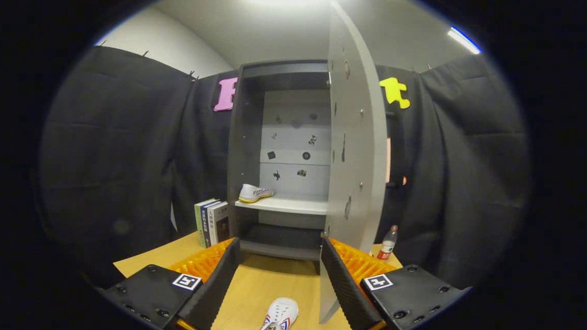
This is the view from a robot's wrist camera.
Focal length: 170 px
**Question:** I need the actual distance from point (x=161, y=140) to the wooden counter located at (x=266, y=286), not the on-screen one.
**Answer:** Just about 108 cm.

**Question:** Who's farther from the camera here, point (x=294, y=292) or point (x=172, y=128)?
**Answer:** Probably point (x=172, y=128).

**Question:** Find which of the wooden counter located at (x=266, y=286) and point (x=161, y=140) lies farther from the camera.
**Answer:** Point (x=161, y=140) is further.

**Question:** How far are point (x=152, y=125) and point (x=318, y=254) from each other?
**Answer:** I'd say 119 cm.

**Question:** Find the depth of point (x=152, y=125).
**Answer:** It's roughly 75 cm from the lens.

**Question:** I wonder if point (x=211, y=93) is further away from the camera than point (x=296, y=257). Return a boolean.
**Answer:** true

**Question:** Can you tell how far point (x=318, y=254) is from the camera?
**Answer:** I'd say 48 cm.

